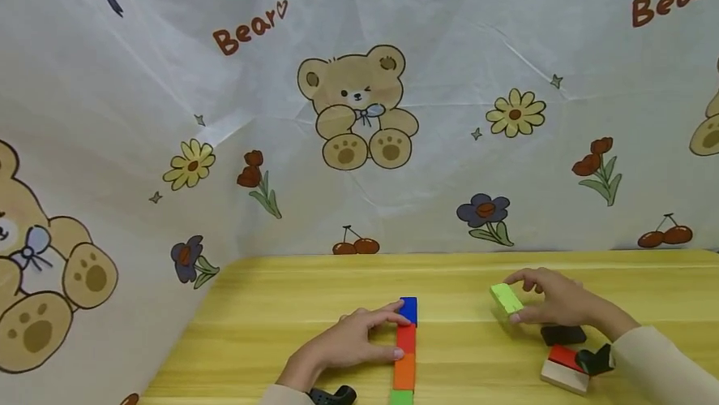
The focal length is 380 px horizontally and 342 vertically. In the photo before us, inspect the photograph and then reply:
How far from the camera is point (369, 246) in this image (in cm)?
78.4

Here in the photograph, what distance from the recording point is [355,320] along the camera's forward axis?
578mm

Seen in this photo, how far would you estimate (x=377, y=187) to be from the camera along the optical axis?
70.4cm

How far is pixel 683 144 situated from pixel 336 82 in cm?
58.1

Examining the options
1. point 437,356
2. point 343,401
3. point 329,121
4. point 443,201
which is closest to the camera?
point 343,401

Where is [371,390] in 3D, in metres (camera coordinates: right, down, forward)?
(0.018, 0.292, 0.526)

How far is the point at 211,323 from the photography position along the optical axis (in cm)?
67.2

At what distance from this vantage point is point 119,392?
518mm

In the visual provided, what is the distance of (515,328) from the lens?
0.586 m

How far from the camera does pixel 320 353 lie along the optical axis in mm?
526

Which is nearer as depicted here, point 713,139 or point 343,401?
point 343,401

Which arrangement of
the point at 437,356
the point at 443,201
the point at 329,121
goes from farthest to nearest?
1. the point at 443,201
2. the point at 329,121
3. the point at 437,356

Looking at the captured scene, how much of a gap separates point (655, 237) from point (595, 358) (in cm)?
41.0

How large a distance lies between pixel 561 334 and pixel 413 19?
56.6 centimetres

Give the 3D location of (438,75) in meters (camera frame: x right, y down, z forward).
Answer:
(0.122, -0.217, 0.579)

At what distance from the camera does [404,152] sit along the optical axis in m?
0.662

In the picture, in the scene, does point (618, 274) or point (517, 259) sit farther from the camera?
point (517, 259)

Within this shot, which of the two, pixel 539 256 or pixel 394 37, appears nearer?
pixel 394 37

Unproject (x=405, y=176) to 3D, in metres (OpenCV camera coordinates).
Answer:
(0.084, -0.052, 0.684)

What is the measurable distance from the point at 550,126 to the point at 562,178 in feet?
0.391

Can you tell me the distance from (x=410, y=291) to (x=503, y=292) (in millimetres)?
172

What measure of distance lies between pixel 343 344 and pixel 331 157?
13.27 inches

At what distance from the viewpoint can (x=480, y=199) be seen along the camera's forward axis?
682 millimetres
